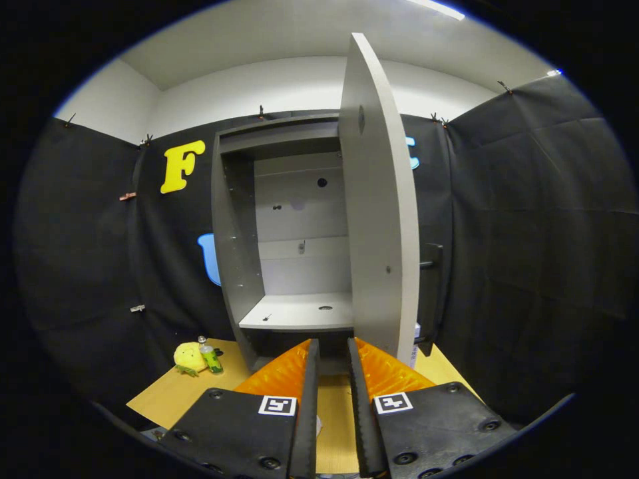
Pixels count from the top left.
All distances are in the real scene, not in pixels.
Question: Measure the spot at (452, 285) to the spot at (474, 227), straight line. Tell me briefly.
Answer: Best guess: 36.0 centimetres.

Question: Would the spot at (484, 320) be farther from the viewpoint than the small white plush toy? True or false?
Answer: I can't tell, because I don't see any small white plush toy.

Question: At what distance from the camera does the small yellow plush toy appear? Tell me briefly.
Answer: Approximately 59.3 centimetres.

